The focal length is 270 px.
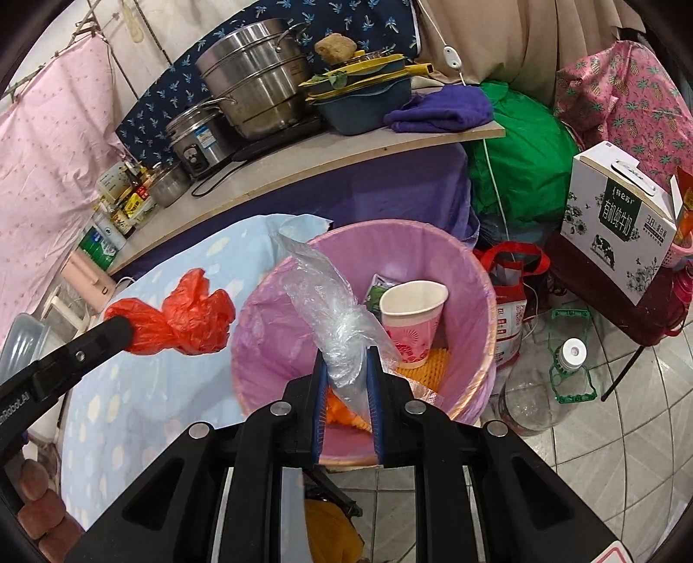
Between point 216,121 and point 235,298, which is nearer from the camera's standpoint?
point 235,298

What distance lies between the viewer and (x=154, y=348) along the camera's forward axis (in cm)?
11.5

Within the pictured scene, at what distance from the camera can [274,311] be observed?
294mm

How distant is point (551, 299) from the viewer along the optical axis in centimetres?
81.5

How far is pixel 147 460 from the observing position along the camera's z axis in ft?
0.690

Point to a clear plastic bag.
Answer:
(322, 298)

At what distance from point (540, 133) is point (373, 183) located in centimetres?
43.5

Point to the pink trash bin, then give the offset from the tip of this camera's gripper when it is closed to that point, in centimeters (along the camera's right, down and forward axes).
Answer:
(471, 277), offset (10.5, -4.8, 8.4)

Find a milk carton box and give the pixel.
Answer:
(619, 221)

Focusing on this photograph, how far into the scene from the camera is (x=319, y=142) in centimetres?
53.5

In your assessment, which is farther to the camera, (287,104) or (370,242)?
(287,104)

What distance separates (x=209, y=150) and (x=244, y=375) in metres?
0.810

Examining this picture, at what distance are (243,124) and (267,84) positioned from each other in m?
0.140

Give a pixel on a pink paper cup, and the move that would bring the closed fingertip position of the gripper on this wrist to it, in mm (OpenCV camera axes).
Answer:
[413,318], offset (62, -10, 127)

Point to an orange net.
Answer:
(427,366)

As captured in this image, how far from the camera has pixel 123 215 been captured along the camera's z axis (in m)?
0.849

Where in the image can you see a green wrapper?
(375, 289)

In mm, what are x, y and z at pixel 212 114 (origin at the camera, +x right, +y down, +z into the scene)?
(-450, -585, 664)

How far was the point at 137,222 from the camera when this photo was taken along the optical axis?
810mm

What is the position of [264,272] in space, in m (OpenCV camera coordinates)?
(-0.121, -0.027, 0.377)

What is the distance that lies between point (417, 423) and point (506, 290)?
685mm

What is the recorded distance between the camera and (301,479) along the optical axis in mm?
260

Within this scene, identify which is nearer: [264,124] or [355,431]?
[355,431]
